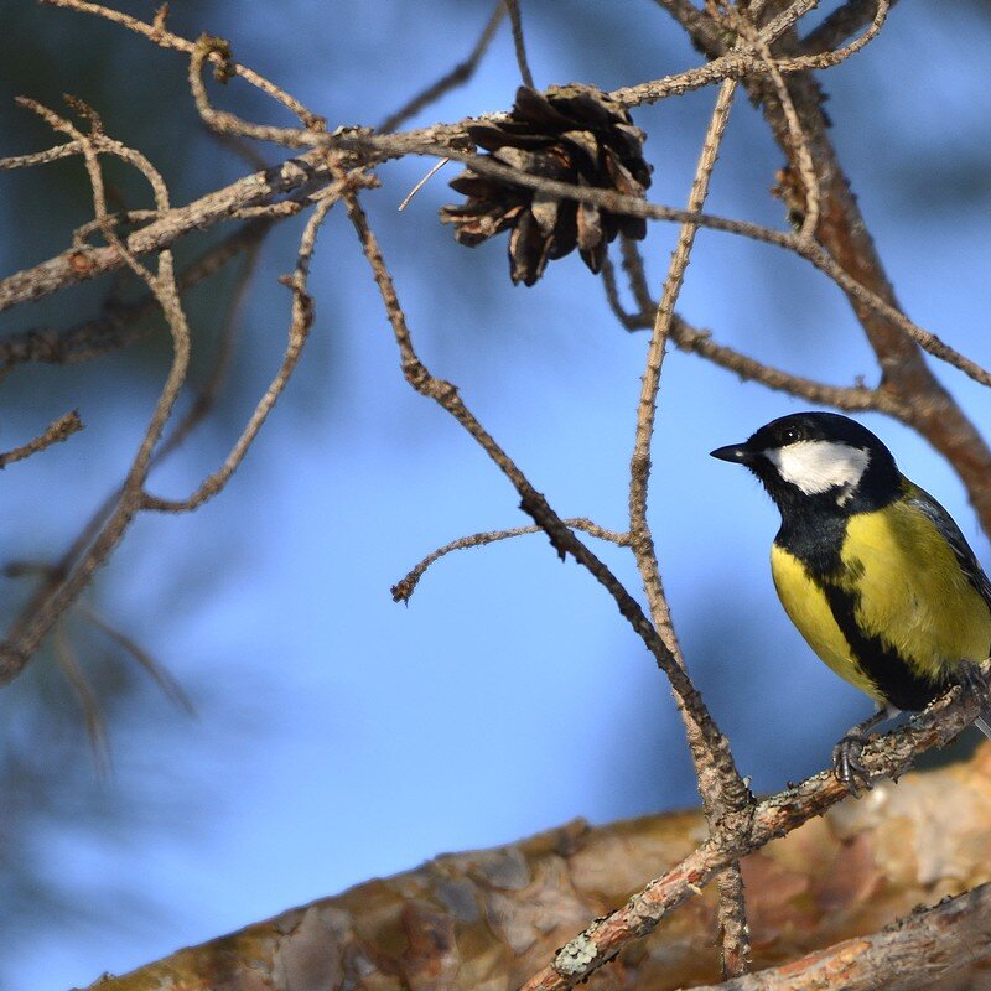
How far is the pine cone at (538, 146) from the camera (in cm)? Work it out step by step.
Edge pixels: (448, 185), (651, 185)
Real size ≈ 4.4 cm
Apparent size = 651 − 448 = 203 px
Focal length ≈ 26850 px
Depth = focal length × real size ÷ apparent size = 26850 × 4.4 ÷ 203 = 582.0 cm
